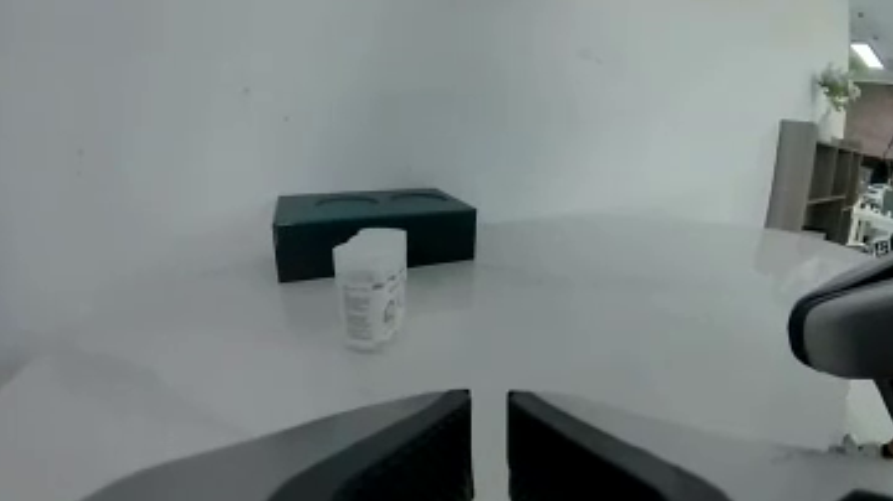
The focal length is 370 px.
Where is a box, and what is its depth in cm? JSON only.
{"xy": [311, 221], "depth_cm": 37.6}
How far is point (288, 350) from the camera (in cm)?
26.6
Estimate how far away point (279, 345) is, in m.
0.270
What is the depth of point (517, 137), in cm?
64.1
